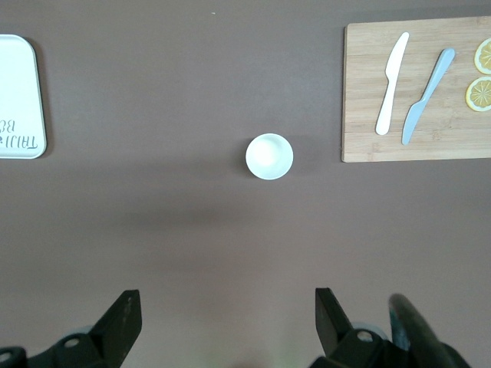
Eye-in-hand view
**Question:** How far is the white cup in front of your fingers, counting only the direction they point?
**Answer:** 15.6 in

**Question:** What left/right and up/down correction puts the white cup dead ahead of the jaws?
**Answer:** right: 2.3 in, up: 2.9 in

